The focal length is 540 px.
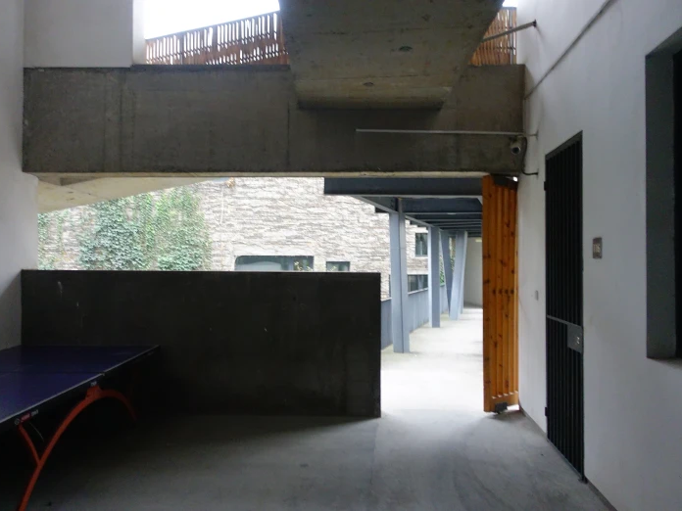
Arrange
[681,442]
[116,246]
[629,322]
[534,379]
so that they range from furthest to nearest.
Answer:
[116,246]
[534,379]
[629,322]
[681,442]

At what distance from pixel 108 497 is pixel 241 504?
89 centimetres

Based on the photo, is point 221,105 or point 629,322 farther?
point 221,105

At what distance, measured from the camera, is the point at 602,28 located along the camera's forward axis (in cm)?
356

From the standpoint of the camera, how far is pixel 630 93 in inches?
122

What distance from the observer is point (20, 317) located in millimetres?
5513

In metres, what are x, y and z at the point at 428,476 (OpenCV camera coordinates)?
(0.64, 1.62, 3.96)

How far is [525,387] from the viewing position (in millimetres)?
5451

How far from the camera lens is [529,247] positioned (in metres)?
5.28

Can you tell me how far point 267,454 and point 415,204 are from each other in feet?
24.6

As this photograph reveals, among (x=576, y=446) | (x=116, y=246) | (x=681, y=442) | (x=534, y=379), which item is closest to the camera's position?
(x=681, y=442)

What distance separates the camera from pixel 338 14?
133 inches

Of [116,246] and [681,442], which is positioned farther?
[116,246]

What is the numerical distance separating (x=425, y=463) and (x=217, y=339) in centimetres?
239

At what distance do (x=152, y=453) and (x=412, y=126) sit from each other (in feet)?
12.8

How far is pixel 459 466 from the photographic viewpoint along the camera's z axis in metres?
4.16

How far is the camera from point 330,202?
767 inches

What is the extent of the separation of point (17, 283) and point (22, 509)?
9.95 feet

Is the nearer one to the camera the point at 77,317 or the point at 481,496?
the point at 481,496

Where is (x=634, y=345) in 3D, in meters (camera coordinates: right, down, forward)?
(1.64, 0.50, 3.05)

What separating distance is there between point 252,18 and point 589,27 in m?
3.59

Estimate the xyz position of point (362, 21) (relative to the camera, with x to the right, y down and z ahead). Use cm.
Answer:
(13, -151, 348)

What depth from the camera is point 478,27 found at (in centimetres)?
361
